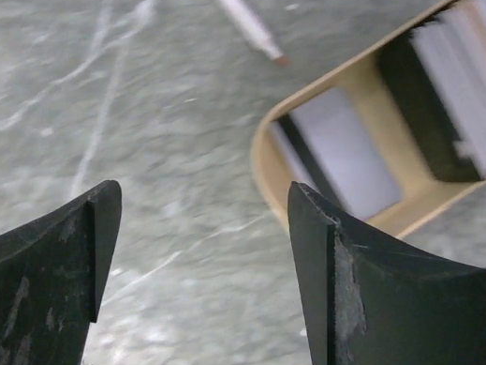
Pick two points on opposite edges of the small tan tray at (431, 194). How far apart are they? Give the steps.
Real span ≈ 11.2 cm
Edge pixels: (354, 57), (448, 206)
Span in pixels = √((448 - 354)² + (206 - 57)²) = 176 px
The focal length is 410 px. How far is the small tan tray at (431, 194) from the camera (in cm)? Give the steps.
Depth = focal length · real span / span in pixels = 410 · 11.2 / 176 = 26.1 cm
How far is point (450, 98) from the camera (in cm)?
21.8
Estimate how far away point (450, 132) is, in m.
0.226
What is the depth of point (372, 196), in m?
0.273
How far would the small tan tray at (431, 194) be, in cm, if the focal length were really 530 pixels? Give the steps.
Depth = focal length · real span / span in pixels = 530 · 11.2 / 176 = 33.7 cm
